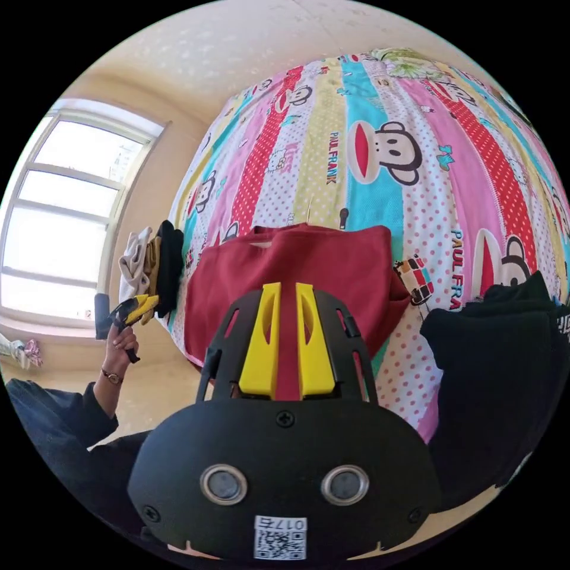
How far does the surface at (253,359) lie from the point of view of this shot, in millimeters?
69
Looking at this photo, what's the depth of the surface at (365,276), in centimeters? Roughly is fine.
20
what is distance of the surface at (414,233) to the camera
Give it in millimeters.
199
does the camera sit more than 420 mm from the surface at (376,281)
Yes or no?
No.
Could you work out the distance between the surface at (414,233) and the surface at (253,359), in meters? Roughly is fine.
0.27
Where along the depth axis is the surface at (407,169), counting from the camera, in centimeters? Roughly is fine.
20
